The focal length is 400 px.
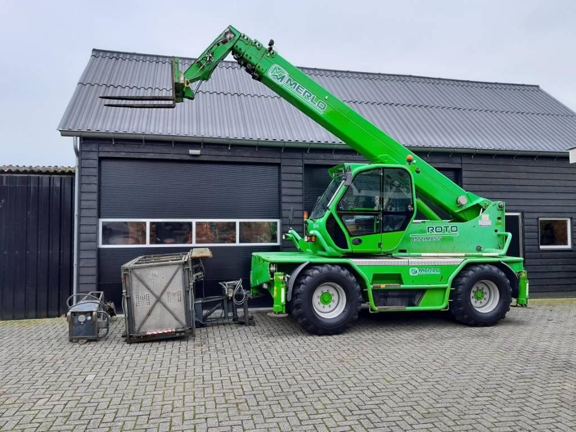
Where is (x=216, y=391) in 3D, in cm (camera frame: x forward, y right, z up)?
(443, -79, -194)

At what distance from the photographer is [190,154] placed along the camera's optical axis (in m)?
8.85

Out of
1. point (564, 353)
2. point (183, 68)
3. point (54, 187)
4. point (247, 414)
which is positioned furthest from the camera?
point (183, 68)

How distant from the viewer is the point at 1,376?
4.96 metres

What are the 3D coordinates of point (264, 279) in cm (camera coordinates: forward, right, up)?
(721, -43, -114)

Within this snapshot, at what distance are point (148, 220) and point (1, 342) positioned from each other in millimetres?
3356

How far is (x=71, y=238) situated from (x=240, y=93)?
5.68 meters

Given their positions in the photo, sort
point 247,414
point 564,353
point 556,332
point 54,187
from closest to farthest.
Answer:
point 247,414 → point 564,353 → point 556,332 → point 54,187

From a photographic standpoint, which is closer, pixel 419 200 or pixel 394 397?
pixel 394 397

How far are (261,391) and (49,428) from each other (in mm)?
2038

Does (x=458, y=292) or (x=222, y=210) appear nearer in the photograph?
(x=458, y=292)

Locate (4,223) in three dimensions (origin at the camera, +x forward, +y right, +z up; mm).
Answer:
(8188, -5791, -155)

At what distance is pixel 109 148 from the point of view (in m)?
8.46

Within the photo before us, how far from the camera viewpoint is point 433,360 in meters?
5.52

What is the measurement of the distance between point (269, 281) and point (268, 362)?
1.80 metres

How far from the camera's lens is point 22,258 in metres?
8.21

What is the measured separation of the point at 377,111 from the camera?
11609mm

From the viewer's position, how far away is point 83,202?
8.23 m

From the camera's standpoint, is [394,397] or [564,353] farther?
[564,353]

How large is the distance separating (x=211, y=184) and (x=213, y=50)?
301 cm

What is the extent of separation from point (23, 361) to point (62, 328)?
79.0 inches

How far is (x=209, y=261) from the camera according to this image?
8.91 m

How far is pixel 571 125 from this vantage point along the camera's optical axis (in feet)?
40.5
